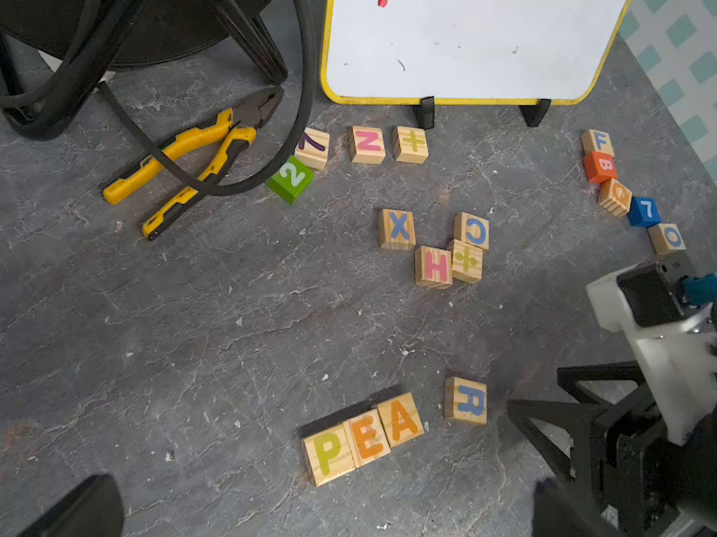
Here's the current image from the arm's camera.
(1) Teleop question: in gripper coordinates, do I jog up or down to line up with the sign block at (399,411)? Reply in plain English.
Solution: For pointing at the sign block at (399,411), the required vertical shift in gripper coordinates is down.
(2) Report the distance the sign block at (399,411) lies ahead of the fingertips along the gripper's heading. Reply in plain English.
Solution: The sign block at (399,411) is 6.7 inches ahead.
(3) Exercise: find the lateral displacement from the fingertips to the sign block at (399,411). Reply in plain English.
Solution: 2.2 inches to the right, more or less.
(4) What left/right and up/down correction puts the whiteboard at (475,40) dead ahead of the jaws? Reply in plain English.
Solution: 5.7 inches to the right and 3.3 inches up, then it's aligned.
